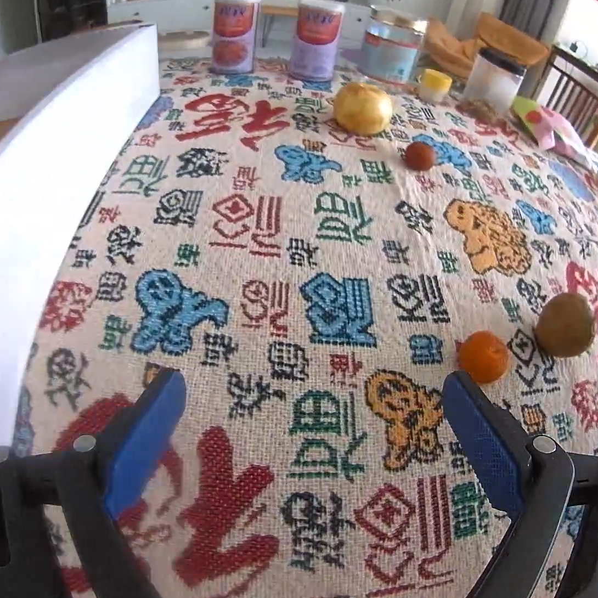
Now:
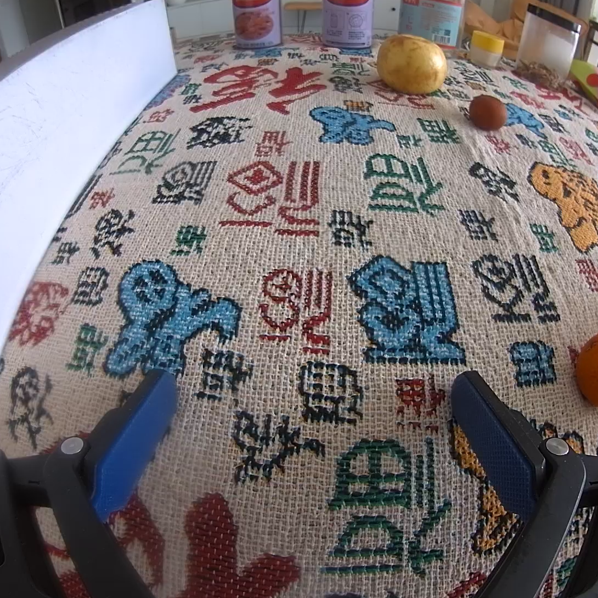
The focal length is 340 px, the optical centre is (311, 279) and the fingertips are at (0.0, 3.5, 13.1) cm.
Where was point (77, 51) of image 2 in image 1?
[86, 84]
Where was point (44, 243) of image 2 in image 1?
[63, 249]
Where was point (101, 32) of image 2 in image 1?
[105, 64]
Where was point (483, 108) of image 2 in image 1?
[414, 154]
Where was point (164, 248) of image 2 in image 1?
[168, 261]
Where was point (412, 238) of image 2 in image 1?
[345, 261]
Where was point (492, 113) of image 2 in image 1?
[422, 157]
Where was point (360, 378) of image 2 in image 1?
[307, 353]
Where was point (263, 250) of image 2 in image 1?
[241, 266]
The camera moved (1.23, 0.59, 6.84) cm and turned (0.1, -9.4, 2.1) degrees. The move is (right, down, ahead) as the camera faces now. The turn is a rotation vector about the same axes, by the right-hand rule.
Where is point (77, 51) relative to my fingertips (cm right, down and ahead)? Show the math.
Same point in image 1: (86, 84)
Lens distortion: too large to triangulate
Depth by eye ≈ 14.2 cm
Right of the camera ≈ -15.2 cm
Down from the camera ≈ -14.8 cm
Offset = (right, down, depth) − fingertips = (-15.2, -14.8, 14.2) − (0.0, 3.5, 13.1) = (-15.2, -18.3, 1.1) cm
Would closing now pinch that exact spot? no
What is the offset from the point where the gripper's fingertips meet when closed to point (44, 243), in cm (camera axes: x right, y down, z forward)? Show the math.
Same point in image 1: (63, 249)
Lens distortion: too large to triangulate
Depth by eye ≈ 15.1 cm
Right of the camera ≈ -15.5 cm
Down from the camera ≈ -2.1 cm
Offset = (right, down, depth) − fingertips = (-15.5, -2.1, 15.1) − (0.0, 3.5, 13.1) = (-15.5, -5.6, 2.0) cm
Would closing now pinch that exact spot? no
